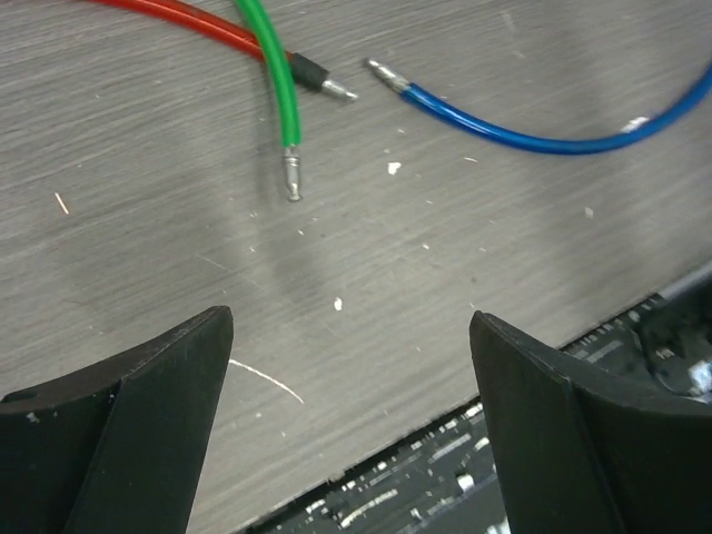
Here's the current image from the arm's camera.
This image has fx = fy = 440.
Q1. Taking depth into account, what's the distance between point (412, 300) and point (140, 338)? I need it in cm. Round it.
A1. 19 cm.

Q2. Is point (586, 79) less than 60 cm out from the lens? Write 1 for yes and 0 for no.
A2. 1

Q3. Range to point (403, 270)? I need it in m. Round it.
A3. 0.33 m.

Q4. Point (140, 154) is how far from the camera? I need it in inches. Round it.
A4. 11 in.

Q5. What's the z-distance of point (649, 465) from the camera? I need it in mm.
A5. 61 mm.

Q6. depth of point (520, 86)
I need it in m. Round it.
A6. 0.35 m.

